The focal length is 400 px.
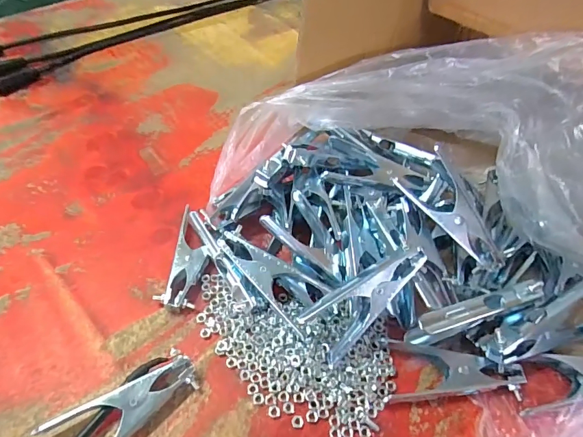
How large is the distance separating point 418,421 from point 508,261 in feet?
0.667

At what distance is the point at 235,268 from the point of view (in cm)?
42.3

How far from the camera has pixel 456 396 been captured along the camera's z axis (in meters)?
0.390

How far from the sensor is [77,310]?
1.374ft

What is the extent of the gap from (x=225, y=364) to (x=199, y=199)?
222mm

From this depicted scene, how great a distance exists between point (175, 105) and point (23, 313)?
38.6 cm

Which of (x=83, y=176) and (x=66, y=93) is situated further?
(x=66, y=93)

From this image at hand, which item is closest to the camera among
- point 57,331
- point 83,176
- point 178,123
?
point 57,331

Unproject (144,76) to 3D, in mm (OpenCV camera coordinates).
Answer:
(-264, -255, 699)

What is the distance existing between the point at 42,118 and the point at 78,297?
0.348 metres

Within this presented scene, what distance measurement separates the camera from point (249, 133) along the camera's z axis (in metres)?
0.483

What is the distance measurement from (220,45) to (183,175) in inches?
14.36

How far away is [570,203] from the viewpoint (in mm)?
394

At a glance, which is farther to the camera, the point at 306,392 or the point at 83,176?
the point at 83,176

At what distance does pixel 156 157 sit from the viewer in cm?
57.2

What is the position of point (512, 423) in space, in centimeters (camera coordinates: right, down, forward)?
(19.7, 18.5, 37.1)

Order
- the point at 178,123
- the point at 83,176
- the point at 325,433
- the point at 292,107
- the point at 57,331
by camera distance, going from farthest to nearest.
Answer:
the point at 178,123 → the point at 83,176 → the point at 292,107 → the point at 57,331 → the point at 325,433

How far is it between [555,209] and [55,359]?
0.515 meters

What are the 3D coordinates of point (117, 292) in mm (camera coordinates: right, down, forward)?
(-195, 82, 433)

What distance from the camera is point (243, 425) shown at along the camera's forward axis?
359 millimetres

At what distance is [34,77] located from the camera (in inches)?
26.52

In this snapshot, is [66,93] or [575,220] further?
[66,93]

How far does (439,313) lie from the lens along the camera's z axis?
0.378m
